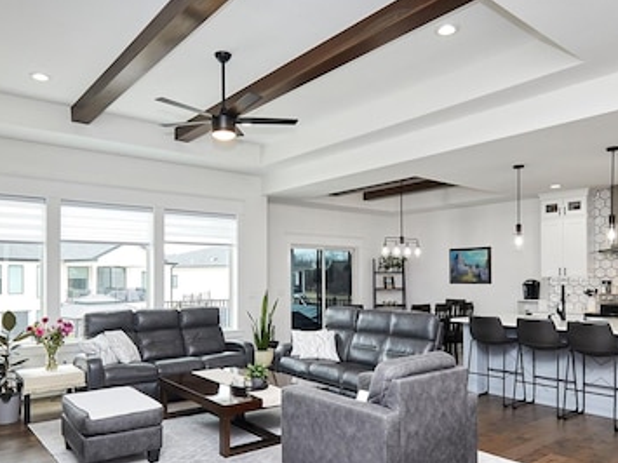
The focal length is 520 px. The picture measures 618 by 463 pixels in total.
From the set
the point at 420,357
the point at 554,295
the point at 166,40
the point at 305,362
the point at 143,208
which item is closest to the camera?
the point at 420,357

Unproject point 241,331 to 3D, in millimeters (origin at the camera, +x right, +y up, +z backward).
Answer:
(-1043, -1544, -7766)

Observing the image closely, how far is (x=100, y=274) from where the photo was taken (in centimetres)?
663

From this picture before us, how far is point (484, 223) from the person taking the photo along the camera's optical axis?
31.4 feet

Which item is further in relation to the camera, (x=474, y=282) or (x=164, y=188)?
(x=474, y=282)

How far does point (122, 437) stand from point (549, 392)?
451 centimetres

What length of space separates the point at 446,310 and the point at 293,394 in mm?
6122

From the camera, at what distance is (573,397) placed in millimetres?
5488

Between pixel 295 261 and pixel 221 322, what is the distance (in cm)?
225

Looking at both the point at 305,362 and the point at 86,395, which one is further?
the point at 305,362

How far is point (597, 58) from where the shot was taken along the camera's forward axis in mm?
3893

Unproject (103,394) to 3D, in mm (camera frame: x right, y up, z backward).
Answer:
(-1752, -1392, -4267)

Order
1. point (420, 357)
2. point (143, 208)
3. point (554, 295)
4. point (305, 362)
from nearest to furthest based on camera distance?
1. point (420, 357)
2. point (305, 362)
3. point (143, 208)
4. point (554, 295)

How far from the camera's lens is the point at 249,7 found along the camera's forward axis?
375 cm

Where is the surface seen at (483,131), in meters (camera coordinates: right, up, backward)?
(1.68, 0.95, -5.11)

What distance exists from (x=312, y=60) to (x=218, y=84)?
3.94 feet

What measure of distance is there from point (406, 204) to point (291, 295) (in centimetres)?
296

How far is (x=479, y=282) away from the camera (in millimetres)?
9591

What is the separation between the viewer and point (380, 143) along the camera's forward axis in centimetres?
619

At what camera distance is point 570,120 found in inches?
175

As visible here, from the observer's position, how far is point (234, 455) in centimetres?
396

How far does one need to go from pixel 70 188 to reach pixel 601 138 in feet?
19.2

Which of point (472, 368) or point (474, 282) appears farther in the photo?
point (474, 282)
